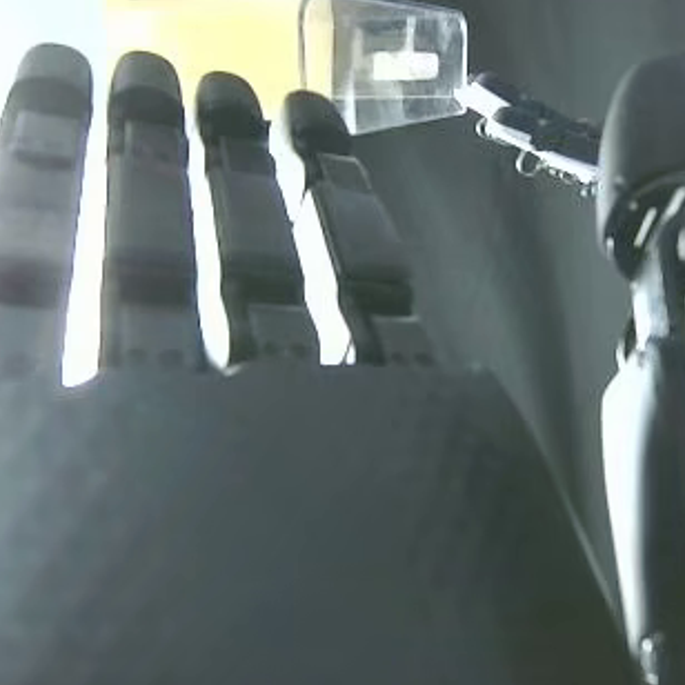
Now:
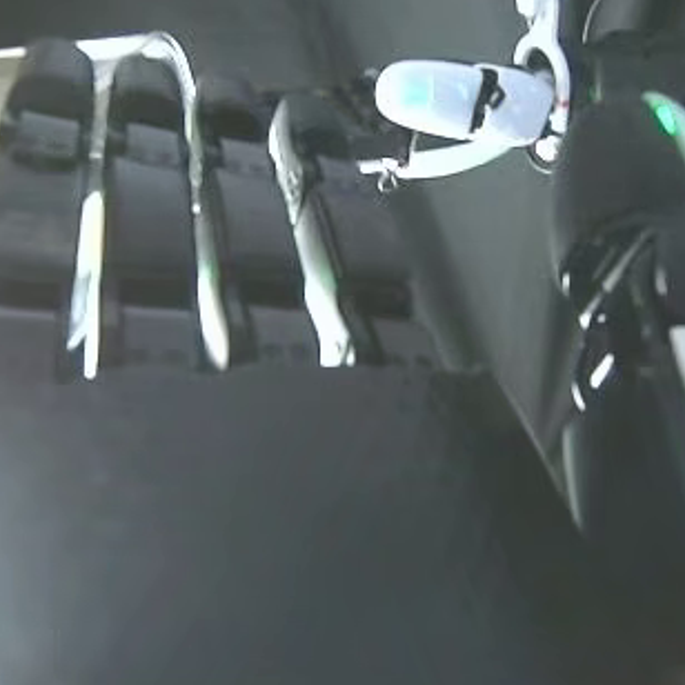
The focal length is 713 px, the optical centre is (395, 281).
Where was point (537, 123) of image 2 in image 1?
out of view
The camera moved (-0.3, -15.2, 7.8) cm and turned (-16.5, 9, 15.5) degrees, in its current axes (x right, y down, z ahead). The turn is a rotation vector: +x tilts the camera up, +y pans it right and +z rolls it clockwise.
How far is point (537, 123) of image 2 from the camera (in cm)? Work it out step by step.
Same point in image 1: out of view, so can't triangulate
Estimated depth ≈ 41.0 cm
